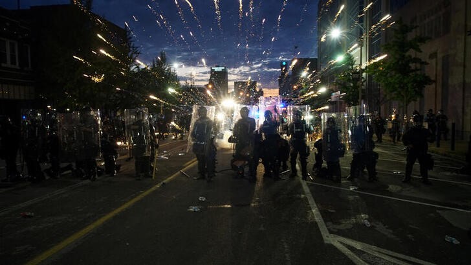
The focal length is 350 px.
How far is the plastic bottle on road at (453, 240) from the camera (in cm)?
480.9
